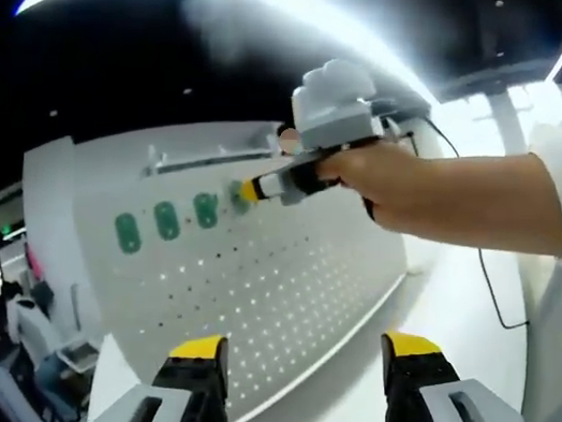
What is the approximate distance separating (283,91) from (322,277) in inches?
120.94

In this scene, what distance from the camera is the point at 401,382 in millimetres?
56

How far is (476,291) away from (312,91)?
533 mm

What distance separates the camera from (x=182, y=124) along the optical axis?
8.906 ft

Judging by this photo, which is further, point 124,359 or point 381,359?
point 381,359

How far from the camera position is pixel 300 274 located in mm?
356

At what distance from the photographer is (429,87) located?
3228 mm

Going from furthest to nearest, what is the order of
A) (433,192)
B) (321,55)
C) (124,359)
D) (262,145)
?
(262,145) → (321,55) → (124,359) → (433,192)

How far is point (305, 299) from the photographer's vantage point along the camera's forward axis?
35.1cm

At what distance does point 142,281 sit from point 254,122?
362.2cm

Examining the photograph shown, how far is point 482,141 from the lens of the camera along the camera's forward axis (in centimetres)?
309.3

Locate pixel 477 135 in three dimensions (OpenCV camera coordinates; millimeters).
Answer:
(3921, -1667, 3157)

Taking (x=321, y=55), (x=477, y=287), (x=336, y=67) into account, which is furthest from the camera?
(x=321, y=55)

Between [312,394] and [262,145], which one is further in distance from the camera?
[262,145]

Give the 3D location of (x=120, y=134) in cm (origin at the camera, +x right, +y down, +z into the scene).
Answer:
(-199.2, -97.5, 219.2)

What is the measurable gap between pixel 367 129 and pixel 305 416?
14.38 inches

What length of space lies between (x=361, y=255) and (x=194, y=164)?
2209mm

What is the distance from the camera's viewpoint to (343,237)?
1.439ft

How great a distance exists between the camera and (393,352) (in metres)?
0.077

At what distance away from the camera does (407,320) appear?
0.384 metres

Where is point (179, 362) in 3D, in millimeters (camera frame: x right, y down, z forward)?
(-41, 57, 67)

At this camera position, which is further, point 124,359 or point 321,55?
point 321,55

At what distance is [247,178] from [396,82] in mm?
4155
